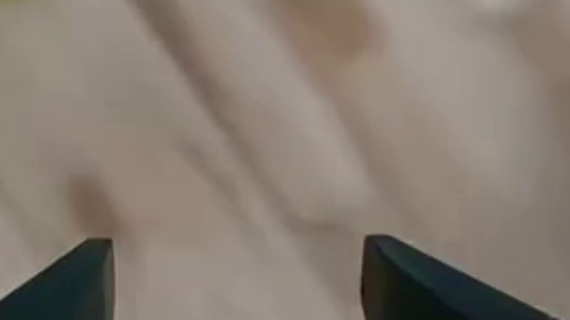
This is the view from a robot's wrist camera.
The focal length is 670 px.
3D dist point (430, 298) to point (275, 85): 8.6 inches
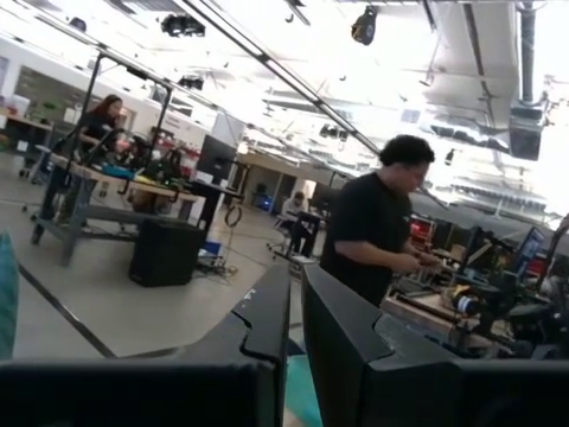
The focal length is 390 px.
3D dist point (69, 248) to point (109, 68): 96.5 inches
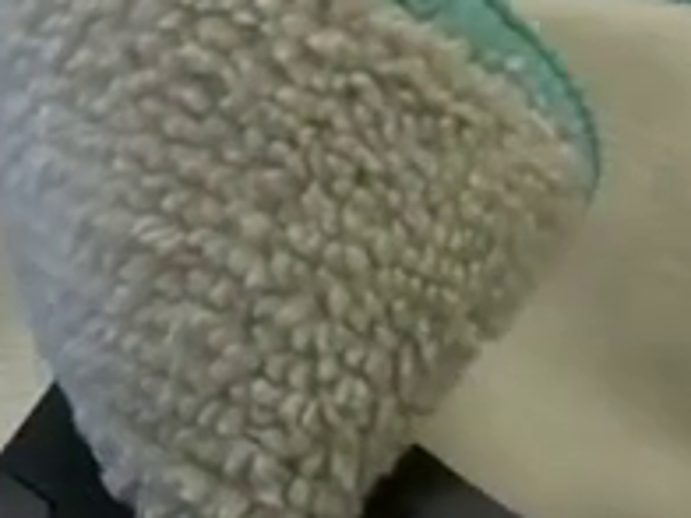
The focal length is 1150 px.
3D dist the pale sage towel @ (220, 177) to point (382, 325): 0.6 inches
